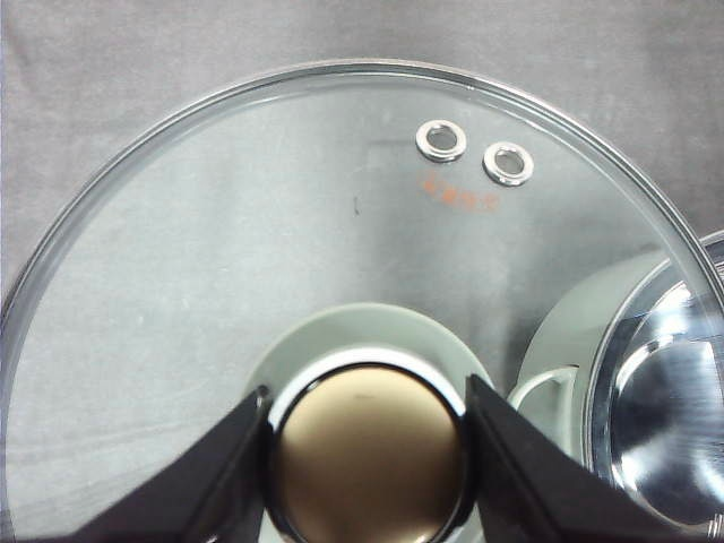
> Along the viewing direction, how far away is the point at (441, 40)? (Unit: mm) Digits only.
454
> Along the viewing direction, how far away is the point at (320, 41)? (Unit: mm) Digits only.
455
> Along the viewing direction, how far away is the point at (440, 43)? (Unit: mm) Digits only.
454
> Along the viewing direction, how far away is the point at (231, 204)? (Unit: mm) Digits only.
420
> Along the viewing direction, how far away is the point at (315, 437)? (Unit: mm) Digits only.
102
> Along the viewing direction, how far away is the point at (552, 51)? (Unit: mm) Digits only.
450
